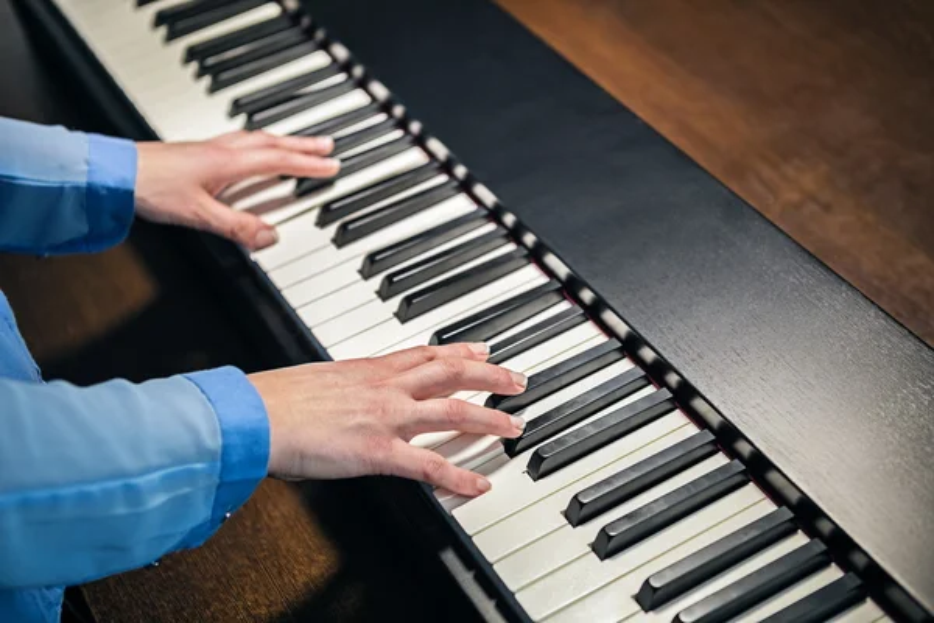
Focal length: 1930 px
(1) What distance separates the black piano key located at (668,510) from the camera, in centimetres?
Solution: 100.5 centimetres from the camera.
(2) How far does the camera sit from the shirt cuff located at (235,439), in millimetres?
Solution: 992 millimetres.
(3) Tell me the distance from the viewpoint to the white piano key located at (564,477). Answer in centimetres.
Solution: It's roughly 102.8 centimetres from the lens.
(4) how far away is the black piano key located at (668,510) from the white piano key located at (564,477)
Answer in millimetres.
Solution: My estimate is 60 millimetres.
